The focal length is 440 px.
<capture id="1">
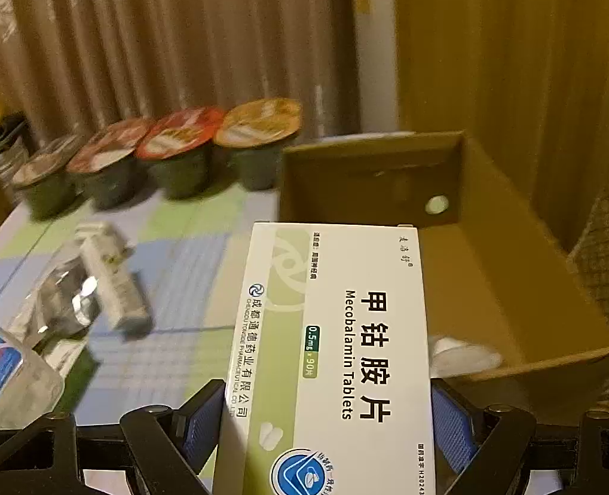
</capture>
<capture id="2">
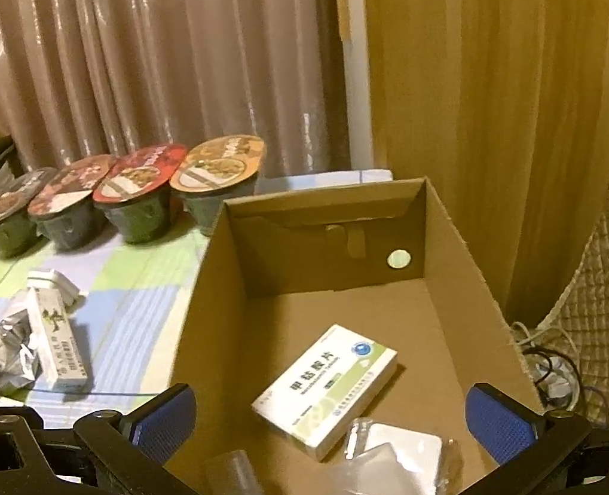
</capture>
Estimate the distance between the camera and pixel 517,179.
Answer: Roughly 30.2 inches.
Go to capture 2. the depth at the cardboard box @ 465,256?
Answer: Roughly 13.1 inches from the viewpoint.
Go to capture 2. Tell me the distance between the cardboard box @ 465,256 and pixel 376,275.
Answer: 6.9 inches
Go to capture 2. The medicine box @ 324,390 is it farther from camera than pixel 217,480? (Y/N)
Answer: Y
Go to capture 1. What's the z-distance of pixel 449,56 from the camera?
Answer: Roughly 28.1 inches from the viewpoint.
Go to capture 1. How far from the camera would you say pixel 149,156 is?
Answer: Depth: 25.1 inches.
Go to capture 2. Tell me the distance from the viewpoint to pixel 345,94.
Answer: Looks like 59.1 inches.
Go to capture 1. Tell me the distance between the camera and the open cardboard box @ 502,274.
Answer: About 16.5 inches from the camera.
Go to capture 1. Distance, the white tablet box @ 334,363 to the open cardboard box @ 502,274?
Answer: About 13.3 inches.
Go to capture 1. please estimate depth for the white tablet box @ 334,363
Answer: Depth: 5.4 inches.
